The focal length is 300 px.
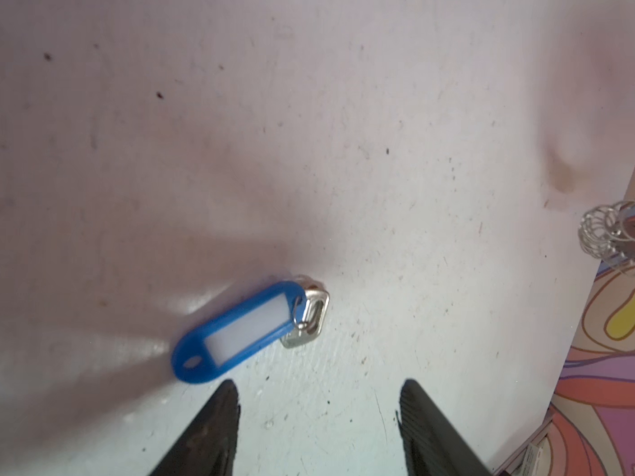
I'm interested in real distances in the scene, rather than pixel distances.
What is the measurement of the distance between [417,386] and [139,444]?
8.9 cm

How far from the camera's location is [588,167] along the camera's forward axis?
0.303 metres

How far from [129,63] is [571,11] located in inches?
10.49

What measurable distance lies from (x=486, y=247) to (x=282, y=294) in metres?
0.164

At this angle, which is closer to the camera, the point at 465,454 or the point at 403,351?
the point at 465,454

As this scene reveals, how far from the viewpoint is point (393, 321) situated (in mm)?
167

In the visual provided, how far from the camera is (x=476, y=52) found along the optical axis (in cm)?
14.6

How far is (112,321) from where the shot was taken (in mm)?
85

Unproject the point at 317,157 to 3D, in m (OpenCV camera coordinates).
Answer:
(0.000, -0.027, 0.108)

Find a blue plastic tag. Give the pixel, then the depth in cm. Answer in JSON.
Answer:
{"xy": [240, 331], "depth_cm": 10.7}

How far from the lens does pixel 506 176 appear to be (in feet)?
0.657

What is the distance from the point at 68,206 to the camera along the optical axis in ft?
0.235

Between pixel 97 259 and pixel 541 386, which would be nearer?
pixel 97 259

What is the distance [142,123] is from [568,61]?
27.8 centimetres

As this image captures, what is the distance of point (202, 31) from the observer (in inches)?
3.03

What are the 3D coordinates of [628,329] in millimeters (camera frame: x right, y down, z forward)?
(507, 139, 496)

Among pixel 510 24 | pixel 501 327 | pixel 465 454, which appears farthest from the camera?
pixel 501 327

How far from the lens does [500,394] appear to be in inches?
12.81
